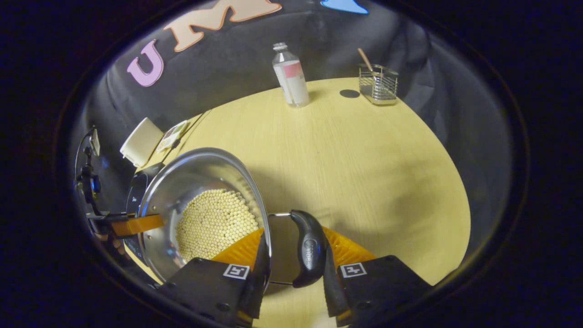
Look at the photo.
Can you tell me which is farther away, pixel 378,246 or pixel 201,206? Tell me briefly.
Depth comparison of pixel 378,246 and pixel 201,206: the farther is pixel 201,206.
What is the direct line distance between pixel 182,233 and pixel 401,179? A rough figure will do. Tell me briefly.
From pixel 182,233 to pixel 401,179 it is 391 millimeters.
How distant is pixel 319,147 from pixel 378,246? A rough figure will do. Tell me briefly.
In the real scene, pixel 378,246 and pixel 319,147 are separated by 200 millimeters, point to point.
